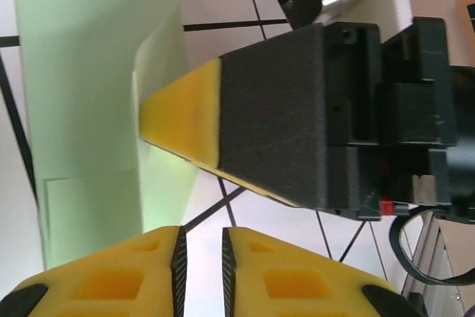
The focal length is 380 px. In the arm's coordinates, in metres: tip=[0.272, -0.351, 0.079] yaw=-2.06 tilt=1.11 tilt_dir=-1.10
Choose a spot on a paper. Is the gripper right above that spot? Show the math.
Paper: at (77, 65)
Spot straight below the gripper: (57, 245)
Error right in the picture: about -0.002 m
Error up in the picture: about 0.072 m
Picture right, in the arm's axes = (cos(yaw), sin(yaw)) = (cos(-2.06), sin(-2.06)) = (-0.470, -0.883)
Picture up, in the arm's axes = (-sin(yaw), cos(yaw)) = (0.883, -0.470)
Move = error right * picture right + error up * picture up = -0.002 * (-0.470, -0.883) + 0.072 * (0.883, -0.470) = (0.065, -0.032) m
New position = tip + move = (0.272, -0.351) + (0.065, -0.032) = (0.337, -0.383) m
Distance to move = sqrt(0.065^2 + (-0.032)^2) = 0.072 m
Lined up (within 0.02 m)? 0.072 >= 0.02, so no
